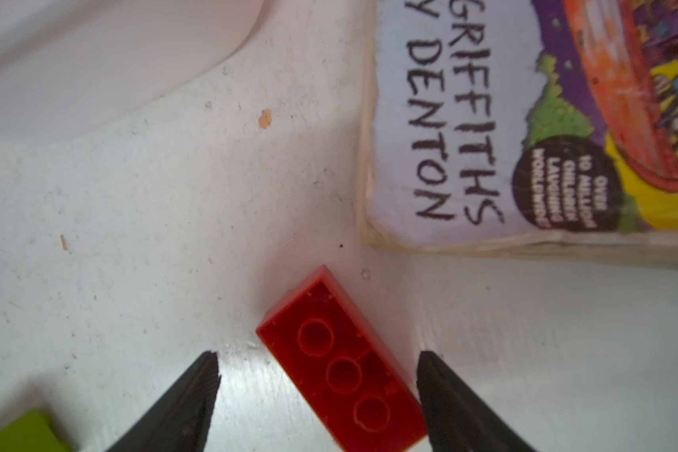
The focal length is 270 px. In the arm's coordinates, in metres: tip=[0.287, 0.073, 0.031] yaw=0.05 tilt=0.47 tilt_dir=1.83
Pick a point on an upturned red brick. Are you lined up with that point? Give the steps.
Upturned red brick: at (344, 374)
Where the gripper would land: (312, 361)
Offset right in the image ≈ 0.012 m
Offset up in the image ≈ -0.005 m
Image right, in the arm's axes = (cos(yaw), sin(yaw)) = (cos(0.05), sin(0.05)) = (0.999, 0.050)
Image up, in the arm's axes = (-sin(yaw), cos(yaw)) = (-0.050, 0.999)
Move = offset right × image right + offset up × image up = 0.012 × (0.999, 0.050) + (-0.005) × (-0.050, 0.999) = (0.012, -0.004) m
Target = tip + move = (0.287, 0.073) + (0.012, -0.004) = (0.299, 0.069) m
Distance to move = √(0.012² + (-0.004)²) = 0.013 m
Lined up (within 0.02 m)? 0.013 < 0.02, so yes
